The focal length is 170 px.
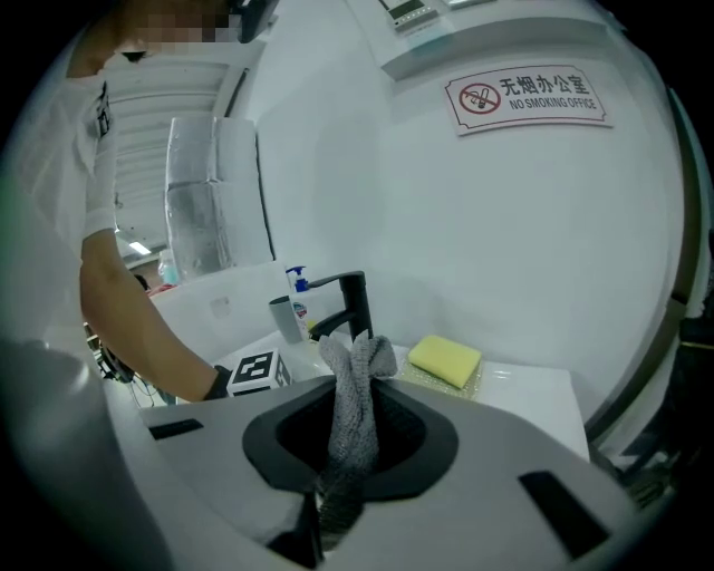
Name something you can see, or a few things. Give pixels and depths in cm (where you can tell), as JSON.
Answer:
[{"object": "tap", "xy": [350, 294], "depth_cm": 26.7}, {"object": "no-smoking sign", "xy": [529, 96]}, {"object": "grey cloth", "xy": [355, 357]}]

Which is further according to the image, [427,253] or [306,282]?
[306,282]

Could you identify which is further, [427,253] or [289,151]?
[289,151]

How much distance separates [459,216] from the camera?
0.228 meters

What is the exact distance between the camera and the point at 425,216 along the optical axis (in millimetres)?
261

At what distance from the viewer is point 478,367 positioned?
203 millimetres

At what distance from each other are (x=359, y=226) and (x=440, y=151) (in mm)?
209

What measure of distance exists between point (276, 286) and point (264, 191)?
38.9cm

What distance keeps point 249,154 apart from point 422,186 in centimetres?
72.6

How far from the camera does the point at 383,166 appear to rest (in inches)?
11.03

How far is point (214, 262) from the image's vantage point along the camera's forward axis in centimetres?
48.6

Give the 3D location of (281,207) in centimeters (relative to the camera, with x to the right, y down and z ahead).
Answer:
(-26.5, -27.3, 52.2)

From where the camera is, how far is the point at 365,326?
277 mm

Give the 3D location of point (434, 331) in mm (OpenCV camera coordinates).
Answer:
(143, 85, 294)

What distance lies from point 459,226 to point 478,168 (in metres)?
0.094

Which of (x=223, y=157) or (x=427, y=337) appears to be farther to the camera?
(x=223, y=157)

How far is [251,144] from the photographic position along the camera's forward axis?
51.2 centimetres

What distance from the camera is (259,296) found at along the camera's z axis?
20.91 inches
